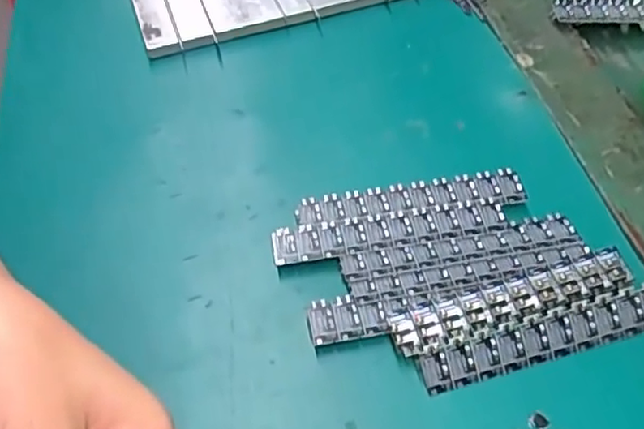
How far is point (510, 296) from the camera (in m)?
0.270
